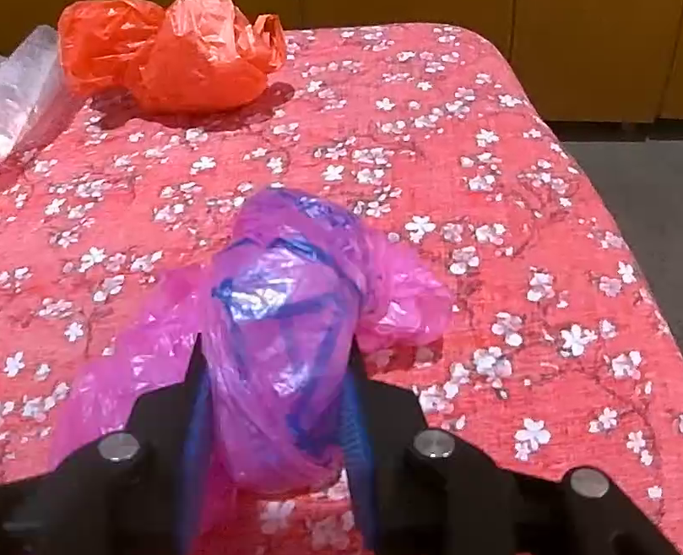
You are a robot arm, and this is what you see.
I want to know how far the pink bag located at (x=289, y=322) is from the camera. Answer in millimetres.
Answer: 98
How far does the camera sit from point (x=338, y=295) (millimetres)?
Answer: 102
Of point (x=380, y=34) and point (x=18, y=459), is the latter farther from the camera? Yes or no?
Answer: no
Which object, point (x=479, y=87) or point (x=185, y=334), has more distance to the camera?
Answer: point (x=479, y=87)
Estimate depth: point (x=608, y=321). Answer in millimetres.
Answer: 162
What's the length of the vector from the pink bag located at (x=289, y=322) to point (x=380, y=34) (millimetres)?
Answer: 267
